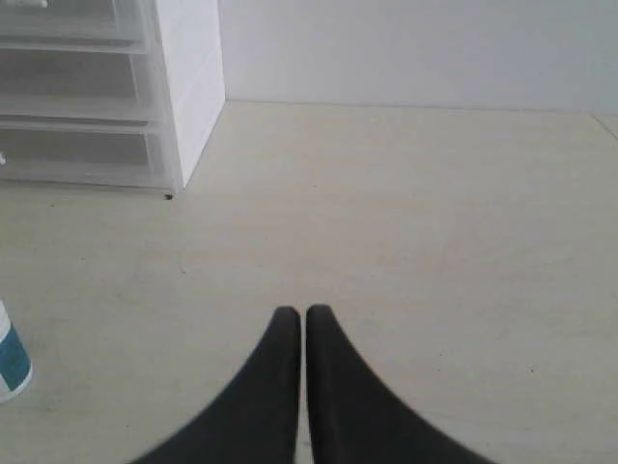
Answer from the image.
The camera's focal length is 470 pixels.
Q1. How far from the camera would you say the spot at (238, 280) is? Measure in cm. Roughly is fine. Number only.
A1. 38

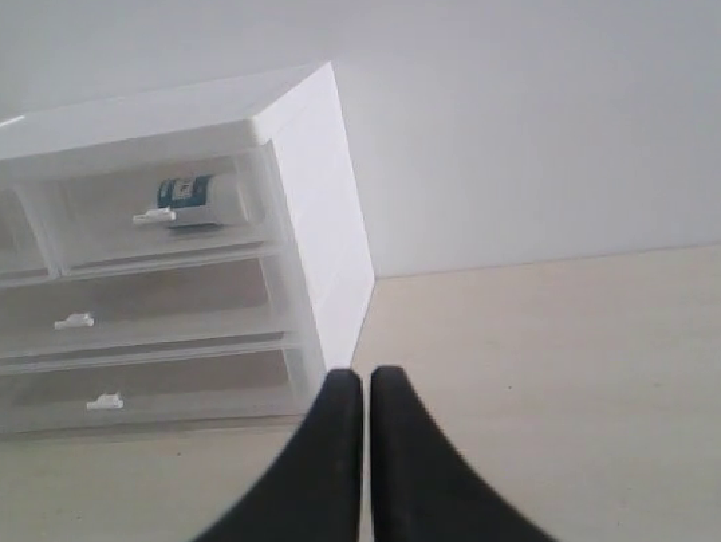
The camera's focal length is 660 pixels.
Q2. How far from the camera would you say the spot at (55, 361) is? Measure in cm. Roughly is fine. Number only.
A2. 53

